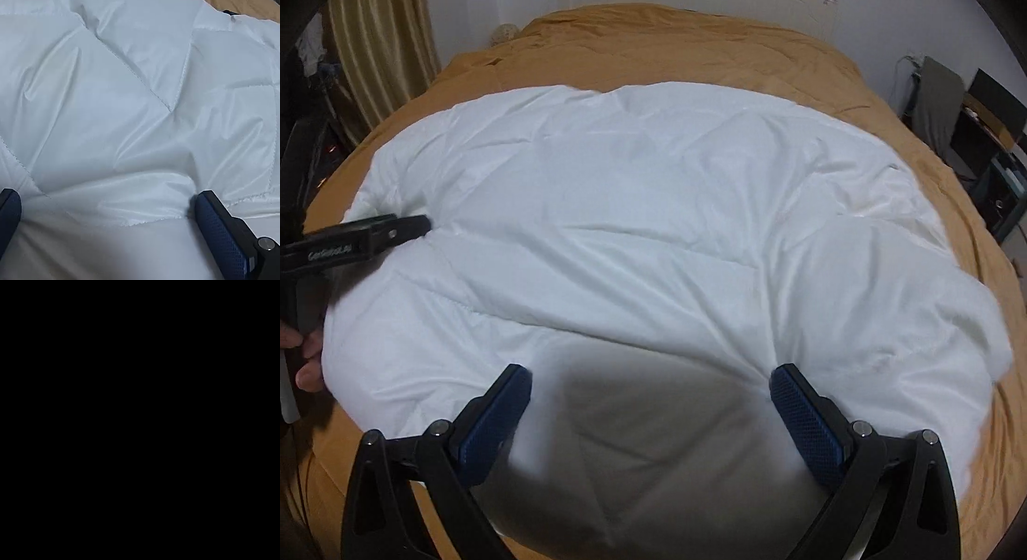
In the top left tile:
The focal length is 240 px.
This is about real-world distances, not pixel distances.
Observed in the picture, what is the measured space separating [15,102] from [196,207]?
0.335 ft

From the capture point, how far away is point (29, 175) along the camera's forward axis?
106 millimetres

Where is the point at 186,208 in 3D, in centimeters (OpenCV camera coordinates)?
(2.2, 3.2, 11.1)

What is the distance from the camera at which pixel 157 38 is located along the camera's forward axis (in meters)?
0.151

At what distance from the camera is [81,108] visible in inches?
4.66

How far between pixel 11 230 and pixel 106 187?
4.5cm

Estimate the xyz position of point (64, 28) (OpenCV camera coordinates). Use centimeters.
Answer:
(-4.5, -6.9, 13.4)

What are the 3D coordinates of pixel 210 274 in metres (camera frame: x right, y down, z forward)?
(0.030, 0.054, 0.085)

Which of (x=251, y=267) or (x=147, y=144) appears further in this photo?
(x=147, y=144)

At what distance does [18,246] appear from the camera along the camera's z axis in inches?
3.45

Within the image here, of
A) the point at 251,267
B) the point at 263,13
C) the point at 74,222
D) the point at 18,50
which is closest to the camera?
the point at 251,267

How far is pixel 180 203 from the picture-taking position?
4.35 inches

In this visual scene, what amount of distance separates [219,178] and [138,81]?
6.9cm

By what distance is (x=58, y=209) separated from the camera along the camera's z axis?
100 millimetres

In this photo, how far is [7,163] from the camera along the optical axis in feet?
0.343

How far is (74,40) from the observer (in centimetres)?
13.2

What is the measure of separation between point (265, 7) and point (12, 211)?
81.6 centimetres

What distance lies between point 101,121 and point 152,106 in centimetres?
2.9

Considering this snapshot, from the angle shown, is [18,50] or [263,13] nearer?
[18,50]

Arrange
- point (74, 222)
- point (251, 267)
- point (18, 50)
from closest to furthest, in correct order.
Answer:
point (251, 267)
point (74, 222)
point (18, 50)

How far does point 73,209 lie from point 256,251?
0.075 m

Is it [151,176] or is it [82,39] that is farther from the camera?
[82,39]

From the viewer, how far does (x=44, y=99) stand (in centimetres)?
11.5
